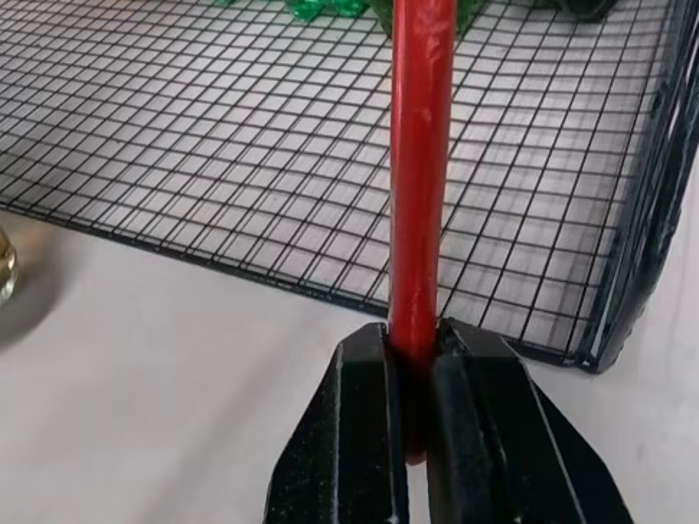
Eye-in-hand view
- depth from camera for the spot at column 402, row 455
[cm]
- 6.4 cm.
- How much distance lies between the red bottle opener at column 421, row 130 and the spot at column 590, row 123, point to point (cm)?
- 18.6 cm.
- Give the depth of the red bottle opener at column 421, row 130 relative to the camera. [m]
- 0.075 m.
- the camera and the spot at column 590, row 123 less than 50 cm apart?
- Yes.
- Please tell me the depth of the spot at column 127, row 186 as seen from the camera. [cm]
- 25.3 cm.
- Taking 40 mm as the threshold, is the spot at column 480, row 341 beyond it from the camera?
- Yes.
